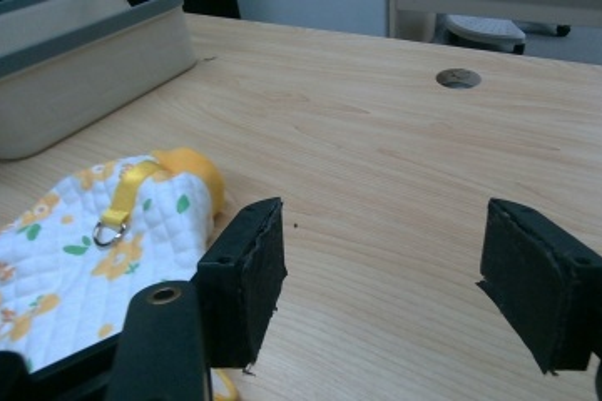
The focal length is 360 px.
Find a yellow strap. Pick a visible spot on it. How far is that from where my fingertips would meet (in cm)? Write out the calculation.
Where the fingertips would meet: pixel (381, 221), depth ≈ 11.2 cm
Yellow strap: pixel (114, 216), depth ≈ 21.4 cm
Forward = object depth − fingertip depth = 21.4 − 11.2 = 10.2 cm
Right of the fingertips ≈ -15.0 cm
Down from the fingertips ≈ 0.3 cm
Total distance = √(forward² + right² + down²) = √(10.2² + (-15.0)² + 0.3²) = 18.1 cm
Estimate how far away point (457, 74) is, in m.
0.414
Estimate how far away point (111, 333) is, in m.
0.165
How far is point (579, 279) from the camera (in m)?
0.066
